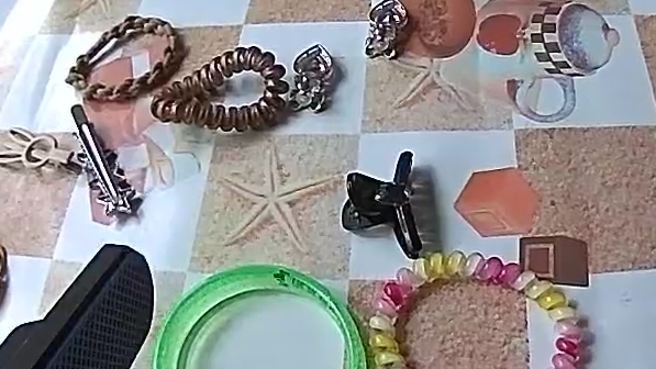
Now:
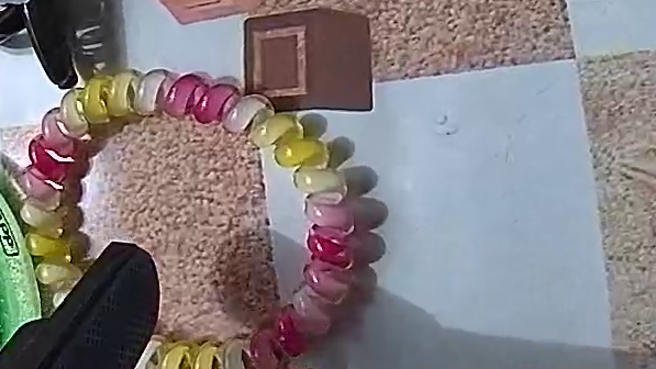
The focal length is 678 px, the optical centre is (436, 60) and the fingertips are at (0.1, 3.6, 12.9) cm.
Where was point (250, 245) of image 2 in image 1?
[515, 354]
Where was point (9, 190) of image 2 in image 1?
[354, 315]
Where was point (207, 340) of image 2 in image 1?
out of view
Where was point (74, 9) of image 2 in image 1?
[416, 219]
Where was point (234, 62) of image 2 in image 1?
[514, 257]
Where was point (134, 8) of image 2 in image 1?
[452, 225]
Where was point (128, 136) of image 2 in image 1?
[445, 291]
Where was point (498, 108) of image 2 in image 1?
[652, 288]
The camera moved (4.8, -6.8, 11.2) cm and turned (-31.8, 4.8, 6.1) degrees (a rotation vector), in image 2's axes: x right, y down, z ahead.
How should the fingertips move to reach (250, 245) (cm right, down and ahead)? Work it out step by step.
In image 1: (515, 354)
Lens distortion: significant, but it mostly cancels in the depth
With the camera's turn undone = (515, 354) rotated by (31.8, -4.8, -6.1) degrees = (462, -46)
Parallax in y = -46 - 245 = -291 px
Pixels from centre = -46 - 60 = -106 px
Depth = (focal length * move down - pixels from centre * move ahead) / parallax = (678 * (-6.8) - (-106) * 11.2) / (-291) = (-4610.4 - (-1187.2)) / (-291) = -3423.2 / (-291) = 11.8 cm
Right of the camera ~ -3.4 cm
Down from the camera ~ 3.4 cm
From the fingertips = (right, down, depth) - fingertips = (-3.4, 3.4, 11.8) - (0.1, 3.6, 12.9) = (-3.5, -0.2, -1.1) cm
Between the fingers? maybe
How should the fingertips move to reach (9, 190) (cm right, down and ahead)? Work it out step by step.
In image 1: (354, 315)
Lens distortion: too large to triangulate
Depth by eye ~ 12.8 cm
Right of the camera ~ -9.6 cm
Down from the camera ~ 2.9 cm
From the fingertips = (right, down, depth) - fingertips = (-9.6, 2.9, 12.8) - (0.1, 3.6, 12.9) = (-9.7, -0.7, -0.1) cm
Between the fingers? no
